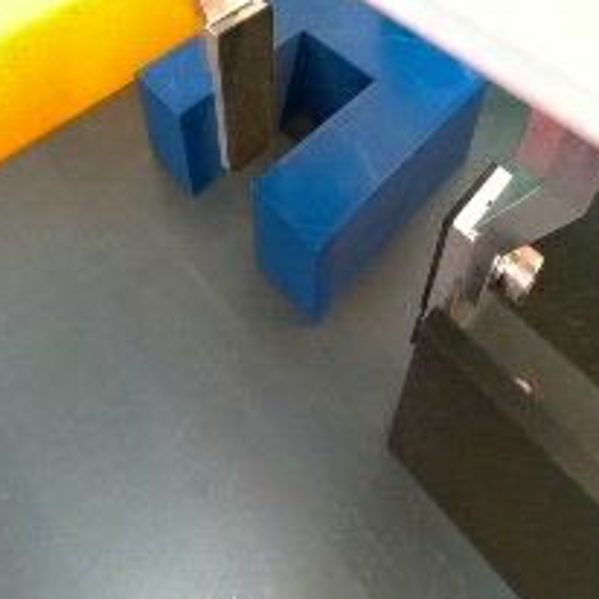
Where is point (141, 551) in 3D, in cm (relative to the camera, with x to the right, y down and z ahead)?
(-4.4, 5.3, 12.5)

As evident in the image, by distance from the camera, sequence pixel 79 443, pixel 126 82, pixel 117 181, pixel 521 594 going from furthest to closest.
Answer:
pixel 126 82 → pixel 117 181 → pixel 79 443 → pixel 521 594

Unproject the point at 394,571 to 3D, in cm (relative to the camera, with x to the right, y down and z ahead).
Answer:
(2.6, 5.6, 12.3)

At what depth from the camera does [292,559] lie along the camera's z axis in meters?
0.12

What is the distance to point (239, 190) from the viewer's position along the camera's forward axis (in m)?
0.19

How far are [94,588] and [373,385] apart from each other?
9.3cm

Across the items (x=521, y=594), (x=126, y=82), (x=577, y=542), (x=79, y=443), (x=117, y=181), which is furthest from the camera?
(x=126, y=82)

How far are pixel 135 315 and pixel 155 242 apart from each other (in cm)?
2.7

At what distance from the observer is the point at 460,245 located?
4.27 inches

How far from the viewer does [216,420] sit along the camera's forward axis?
0.472 ft

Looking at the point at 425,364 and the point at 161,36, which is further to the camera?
the point at 161,36

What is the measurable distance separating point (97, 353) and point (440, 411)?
0.11 metres

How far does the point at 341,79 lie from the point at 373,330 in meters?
0.08

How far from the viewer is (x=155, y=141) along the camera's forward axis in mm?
194

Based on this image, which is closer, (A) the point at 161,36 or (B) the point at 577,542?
(B) the point at 577,542

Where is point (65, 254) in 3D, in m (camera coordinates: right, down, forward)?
(-0.090, -0.013, 0.176)

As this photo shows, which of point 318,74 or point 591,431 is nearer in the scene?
point 591,431

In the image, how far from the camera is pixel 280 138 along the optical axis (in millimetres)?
209

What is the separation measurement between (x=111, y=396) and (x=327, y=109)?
5.06 inches

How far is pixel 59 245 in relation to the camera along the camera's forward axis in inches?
7.02

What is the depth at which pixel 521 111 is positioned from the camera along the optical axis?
0.725ft

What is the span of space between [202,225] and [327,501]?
96mm

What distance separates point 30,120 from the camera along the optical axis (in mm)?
202
